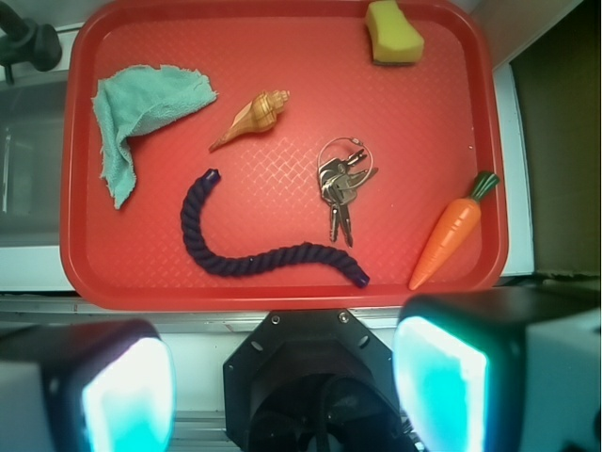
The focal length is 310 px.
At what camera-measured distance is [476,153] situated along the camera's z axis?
0.299 metres

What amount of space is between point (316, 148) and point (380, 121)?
0.226ft

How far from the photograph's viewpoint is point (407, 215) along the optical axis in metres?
0.293

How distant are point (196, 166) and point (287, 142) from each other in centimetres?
8.9

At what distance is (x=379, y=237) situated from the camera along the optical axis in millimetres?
291

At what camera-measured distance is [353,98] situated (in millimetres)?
299

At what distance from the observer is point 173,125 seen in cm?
29.4

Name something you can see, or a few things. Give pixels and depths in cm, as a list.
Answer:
- shell (256, 115): 26.9 cm
- red tray (141, 274): 28.5 cm

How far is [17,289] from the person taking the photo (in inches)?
11.30

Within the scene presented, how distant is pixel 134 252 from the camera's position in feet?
0.939

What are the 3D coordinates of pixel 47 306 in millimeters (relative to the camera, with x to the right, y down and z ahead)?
(-232, 74, 286)

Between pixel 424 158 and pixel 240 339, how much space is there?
245 mm

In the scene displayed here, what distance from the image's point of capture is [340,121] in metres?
0.297

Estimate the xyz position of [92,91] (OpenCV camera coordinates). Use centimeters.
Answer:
(-19.4, -13.9, 29.7)

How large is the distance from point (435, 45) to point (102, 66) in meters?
0.341
